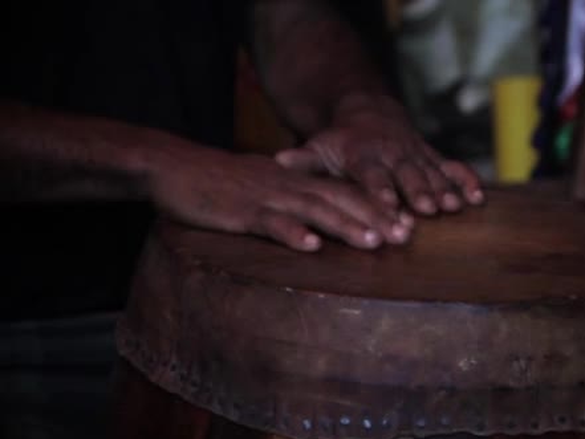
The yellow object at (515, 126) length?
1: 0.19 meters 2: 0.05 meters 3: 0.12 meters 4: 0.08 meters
3

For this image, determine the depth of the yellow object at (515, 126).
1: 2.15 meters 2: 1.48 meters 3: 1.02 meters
1

